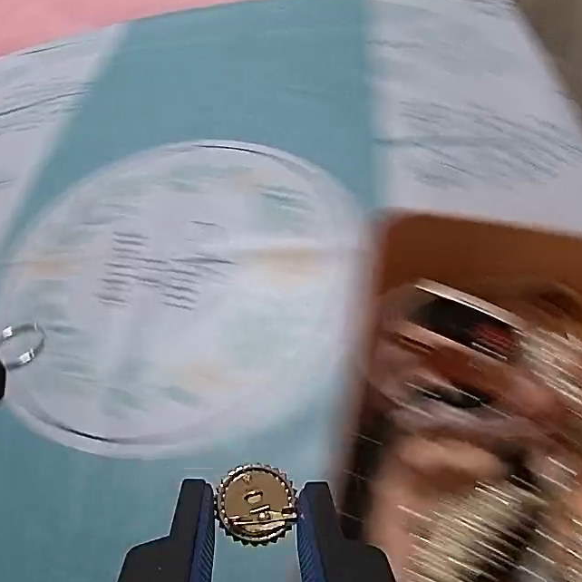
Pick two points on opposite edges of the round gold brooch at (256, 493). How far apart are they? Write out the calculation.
Real size ≈ 1.9 cm
Edges: (256, 464), (256, 546)
Apparent size = 546 − 464 = 82 px
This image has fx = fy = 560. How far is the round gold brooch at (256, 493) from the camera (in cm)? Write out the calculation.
Distance = focal length × real size / apparent size = 560 × 1.9 / 82 = 13.0 cm
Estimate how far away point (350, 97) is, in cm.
33.2
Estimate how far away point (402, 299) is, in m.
0.236
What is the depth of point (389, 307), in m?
0.232
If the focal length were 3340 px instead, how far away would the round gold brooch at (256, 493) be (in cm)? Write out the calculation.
Distance = focal length × real size / apparent size = 3340 × 1.9 / 82 = 77.4 cm
